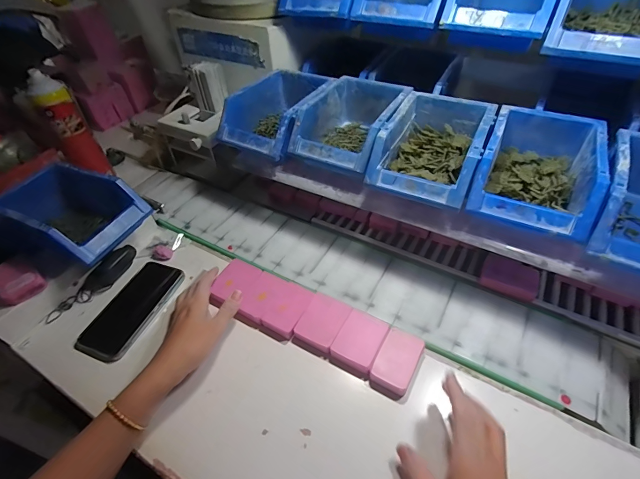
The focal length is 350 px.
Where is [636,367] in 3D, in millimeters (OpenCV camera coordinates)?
(388, 158, 424)

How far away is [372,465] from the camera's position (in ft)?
1.15

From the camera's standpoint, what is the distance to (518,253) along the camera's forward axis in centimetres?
40.1

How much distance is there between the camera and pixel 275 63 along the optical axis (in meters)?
0.61

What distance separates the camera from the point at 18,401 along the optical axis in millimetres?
540

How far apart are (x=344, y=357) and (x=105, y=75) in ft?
2.96

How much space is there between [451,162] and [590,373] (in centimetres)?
29.9

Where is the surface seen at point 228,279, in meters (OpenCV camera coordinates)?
(-0.130, 0.057, 0.494)

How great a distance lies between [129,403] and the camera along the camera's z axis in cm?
34.4

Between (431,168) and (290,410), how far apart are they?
0.35 m

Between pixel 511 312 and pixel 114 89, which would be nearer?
pixel 511 312

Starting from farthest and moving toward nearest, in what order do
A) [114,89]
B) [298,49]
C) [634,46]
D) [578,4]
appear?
[114,89] > [298,49] > [578,4] > [634,46]

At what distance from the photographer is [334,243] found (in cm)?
55.2

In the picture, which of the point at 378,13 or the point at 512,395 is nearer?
the point at 512,395

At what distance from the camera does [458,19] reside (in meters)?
0.44

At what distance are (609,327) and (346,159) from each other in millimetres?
401

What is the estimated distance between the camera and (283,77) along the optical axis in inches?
23.73

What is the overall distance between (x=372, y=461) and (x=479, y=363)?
16.8 centimetres

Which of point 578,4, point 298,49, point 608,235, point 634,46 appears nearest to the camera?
point 608,235

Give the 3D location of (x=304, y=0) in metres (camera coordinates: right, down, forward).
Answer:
(-0.023, -0.364, 0.525)

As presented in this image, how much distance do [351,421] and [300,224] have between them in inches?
12.39

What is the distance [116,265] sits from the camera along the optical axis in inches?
19.93
